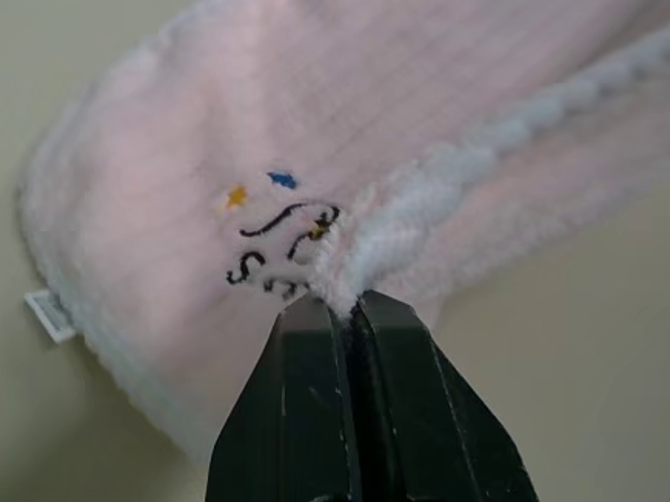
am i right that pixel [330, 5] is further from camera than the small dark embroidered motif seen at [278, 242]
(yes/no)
yes
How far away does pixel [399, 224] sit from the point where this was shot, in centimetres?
9.8 cm
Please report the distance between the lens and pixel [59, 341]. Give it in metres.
0.172 m
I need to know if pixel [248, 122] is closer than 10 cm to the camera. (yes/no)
no
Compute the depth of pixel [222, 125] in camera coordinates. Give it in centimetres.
20.2 cm
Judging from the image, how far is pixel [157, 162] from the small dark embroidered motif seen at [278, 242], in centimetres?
5.1 cm
